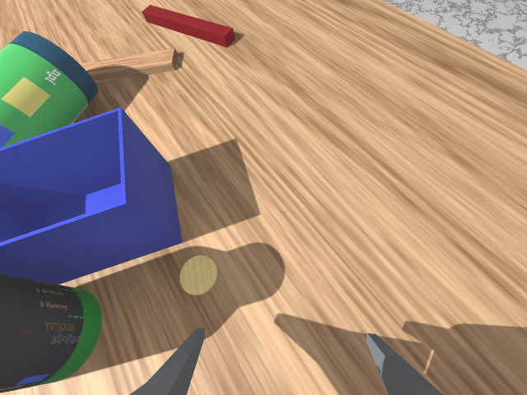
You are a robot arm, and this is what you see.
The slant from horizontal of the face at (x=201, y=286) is 0°.
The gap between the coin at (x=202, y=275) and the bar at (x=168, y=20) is 0.20 metres.
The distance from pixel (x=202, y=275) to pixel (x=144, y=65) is 0.21 metres.
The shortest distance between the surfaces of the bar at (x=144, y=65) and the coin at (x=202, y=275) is 0.19 metres.
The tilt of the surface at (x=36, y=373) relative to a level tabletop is 90°.
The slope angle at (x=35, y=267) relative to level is 90°.
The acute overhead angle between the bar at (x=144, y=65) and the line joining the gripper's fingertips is 3°.
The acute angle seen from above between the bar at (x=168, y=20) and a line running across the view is 34°.
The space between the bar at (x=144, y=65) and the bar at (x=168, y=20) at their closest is 0.03 metres.
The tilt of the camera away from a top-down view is 28°.
